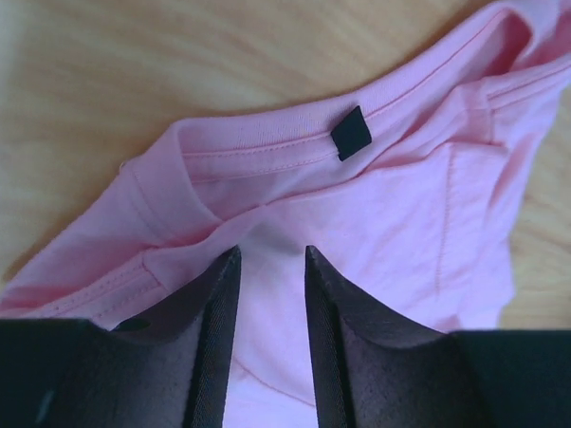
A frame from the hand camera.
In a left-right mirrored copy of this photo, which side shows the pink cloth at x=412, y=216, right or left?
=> left
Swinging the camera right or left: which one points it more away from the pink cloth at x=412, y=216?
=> left
